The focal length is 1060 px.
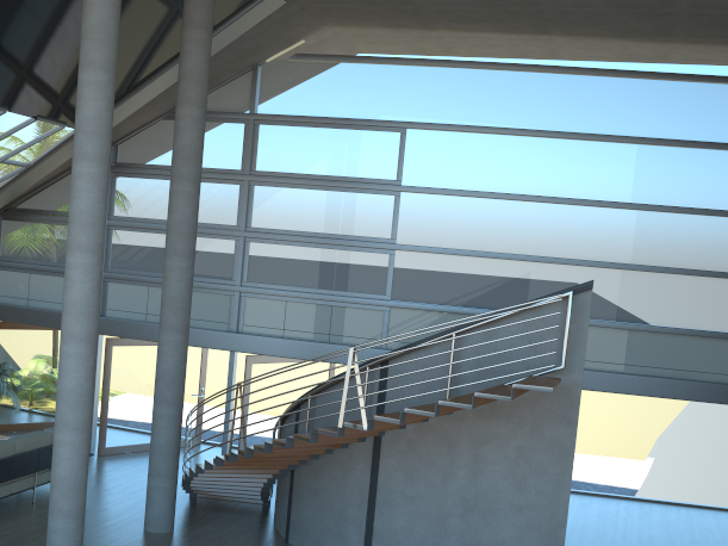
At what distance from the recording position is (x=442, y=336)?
1113 cm

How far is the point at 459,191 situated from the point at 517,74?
1931 mm

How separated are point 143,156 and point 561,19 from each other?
23.1ft

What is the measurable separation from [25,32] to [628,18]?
779cm

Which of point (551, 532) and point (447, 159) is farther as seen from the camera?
point (447, 159)

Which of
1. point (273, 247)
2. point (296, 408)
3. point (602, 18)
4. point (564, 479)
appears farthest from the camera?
point (273, 247)

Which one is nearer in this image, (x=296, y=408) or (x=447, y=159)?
(x=296, y=408)

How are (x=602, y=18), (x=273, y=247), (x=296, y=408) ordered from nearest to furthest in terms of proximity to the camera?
(x=296, y=408)
(x=602, y=18)
(x=273, y=247)

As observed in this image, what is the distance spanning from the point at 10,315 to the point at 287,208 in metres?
5.44

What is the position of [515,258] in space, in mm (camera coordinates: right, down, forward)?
(2273, -216, 16120)

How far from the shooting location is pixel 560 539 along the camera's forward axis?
10.7m

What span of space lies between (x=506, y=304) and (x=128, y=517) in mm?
6491

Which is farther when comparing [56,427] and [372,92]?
[372,92]

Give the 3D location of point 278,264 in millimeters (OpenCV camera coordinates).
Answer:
(-1368, -140, 16819)

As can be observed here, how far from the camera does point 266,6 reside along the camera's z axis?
1452 centimetres

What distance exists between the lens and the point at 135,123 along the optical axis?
56.3 ft

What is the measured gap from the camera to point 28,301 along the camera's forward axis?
1836 cm

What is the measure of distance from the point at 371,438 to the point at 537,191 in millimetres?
5885

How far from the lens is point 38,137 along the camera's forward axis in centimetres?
1587

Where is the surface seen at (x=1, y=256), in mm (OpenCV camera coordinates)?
(-6468, -293, 18609)

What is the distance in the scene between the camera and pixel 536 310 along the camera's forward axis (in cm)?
1082

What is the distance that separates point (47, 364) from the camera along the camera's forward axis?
62.0 feet

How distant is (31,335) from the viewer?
18.6 meters
